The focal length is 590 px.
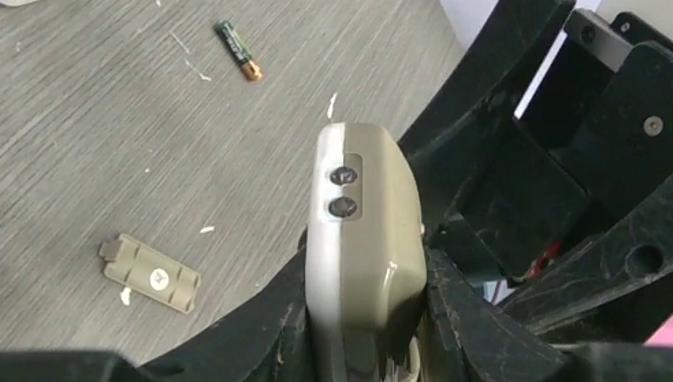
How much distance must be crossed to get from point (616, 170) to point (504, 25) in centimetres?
5.9

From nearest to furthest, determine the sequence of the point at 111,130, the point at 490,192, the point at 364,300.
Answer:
the point at 364,300
the point at 490,192
the point at 111,130

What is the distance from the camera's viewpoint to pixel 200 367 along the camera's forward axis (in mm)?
74

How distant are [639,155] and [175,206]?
251 mm

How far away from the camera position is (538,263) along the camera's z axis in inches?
8.13

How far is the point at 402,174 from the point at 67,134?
0.233 m

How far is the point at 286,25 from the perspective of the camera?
0.450 meters

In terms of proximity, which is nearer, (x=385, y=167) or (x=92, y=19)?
(x=385, y=167)

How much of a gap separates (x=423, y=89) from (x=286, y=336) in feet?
1.816

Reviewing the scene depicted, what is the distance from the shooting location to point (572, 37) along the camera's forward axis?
194 mm

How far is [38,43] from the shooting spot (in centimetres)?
29.7

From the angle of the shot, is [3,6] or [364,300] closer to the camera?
[364,300]

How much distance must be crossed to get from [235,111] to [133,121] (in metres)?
0.078

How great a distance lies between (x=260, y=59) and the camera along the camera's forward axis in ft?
1.383

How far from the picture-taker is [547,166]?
19.8 cm

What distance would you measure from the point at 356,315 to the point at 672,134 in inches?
4.79

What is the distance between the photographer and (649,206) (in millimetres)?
154

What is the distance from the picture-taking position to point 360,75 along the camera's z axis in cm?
52.3

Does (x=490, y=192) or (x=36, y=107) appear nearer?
(x=490, y=192)

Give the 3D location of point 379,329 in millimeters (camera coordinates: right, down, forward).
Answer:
(8, 24, 102)

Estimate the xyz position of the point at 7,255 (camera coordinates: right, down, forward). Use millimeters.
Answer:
(-144, 28, 270)

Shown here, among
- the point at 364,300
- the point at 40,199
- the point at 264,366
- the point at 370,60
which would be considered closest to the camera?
the point at 264,366

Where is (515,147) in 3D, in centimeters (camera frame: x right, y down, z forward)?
(6.3, -1.6, 20.5)
